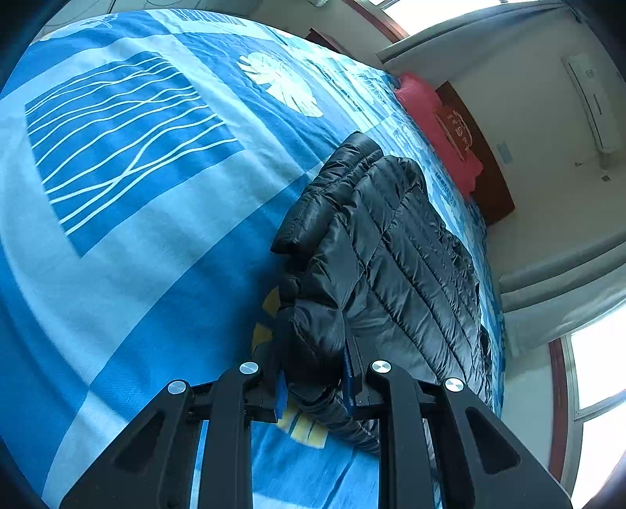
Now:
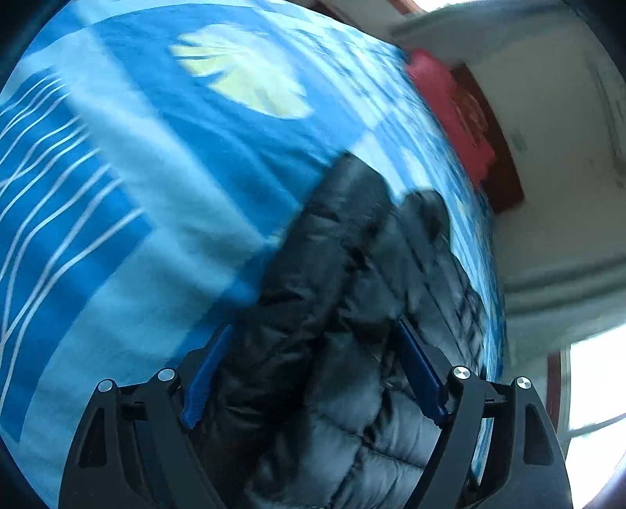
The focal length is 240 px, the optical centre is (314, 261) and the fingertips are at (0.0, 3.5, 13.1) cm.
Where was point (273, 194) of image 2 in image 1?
[307, 152]
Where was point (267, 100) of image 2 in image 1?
[295, 104]
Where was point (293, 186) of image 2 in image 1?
[317, 151]
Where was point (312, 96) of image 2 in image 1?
[322, 106]
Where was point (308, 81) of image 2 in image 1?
[318, 96]
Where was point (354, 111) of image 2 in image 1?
[352, 120]
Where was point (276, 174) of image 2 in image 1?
[307, 143]
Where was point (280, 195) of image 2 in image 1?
[311, 153]
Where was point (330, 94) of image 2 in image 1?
[335, 107]
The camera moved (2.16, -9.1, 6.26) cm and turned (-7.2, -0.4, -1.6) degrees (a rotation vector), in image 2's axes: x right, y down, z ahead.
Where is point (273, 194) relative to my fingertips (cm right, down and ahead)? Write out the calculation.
Same point in image 1: (307, 152)
Lens distortion: too large to triangulate
Depth by eye ≈ 13.6 cm
Right of the camera = (x - centre x) × depth / focal length = (273 - 314) × 13.6 / 240 = -2.3 cm
Down from the camera = (y - centre y) × depth / focal length = (194 - 261) × 13.6 / 240 = -3.8 cm
Offset = (right, down, depth) - fingertips = (-2.3, -3.8, 13.6) - (0.0, 3.5, 13.1) = (-2.3, -7.3, 0.5) cm
Between the fingers? no
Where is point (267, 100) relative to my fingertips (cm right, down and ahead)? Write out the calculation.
Same point in image 1: (295, 104)
Lens distortion: too large to triangulate
Depth by eye ≈ 14.9 cm
Right of the camera ≈ -3.6 cm
Down from the camera ≈ -12.1 cm
Offset = (right, down, depth) - fingertips = (-3.6, -12.1, 14.9) - (0.0, 3.5, 13.1) = (-3.6, -15.6, 1.8) cm
Between the fingers? no
